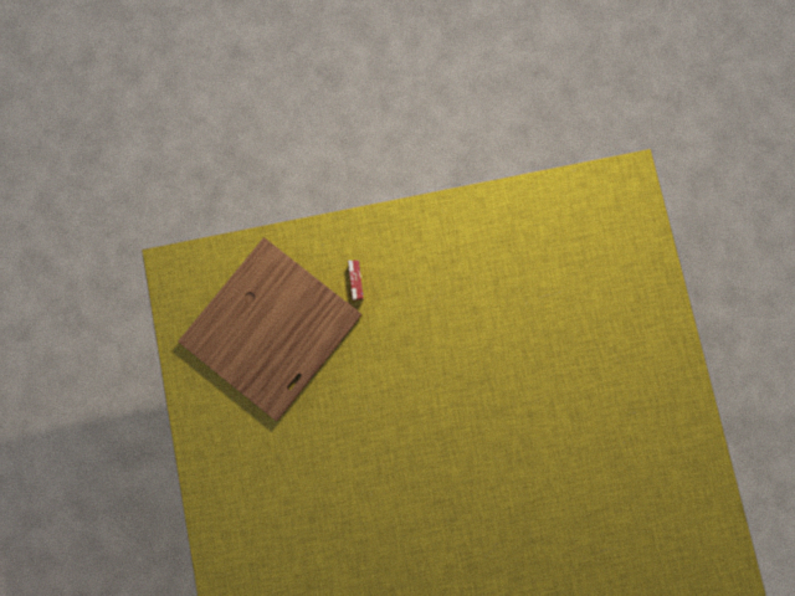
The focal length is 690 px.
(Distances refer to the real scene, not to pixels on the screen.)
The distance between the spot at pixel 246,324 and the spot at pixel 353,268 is 18.0 cm.
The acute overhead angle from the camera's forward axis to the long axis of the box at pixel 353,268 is 9 degrees.
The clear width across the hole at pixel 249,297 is 1.6 cm.
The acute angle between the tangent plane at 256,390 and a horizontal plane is 0 degrees.
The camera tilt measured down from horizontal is 83 degrees.
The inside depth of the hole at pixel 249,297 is 0.5 cm.
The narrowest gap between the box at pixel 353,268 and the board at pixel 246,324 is 0.9 cm.
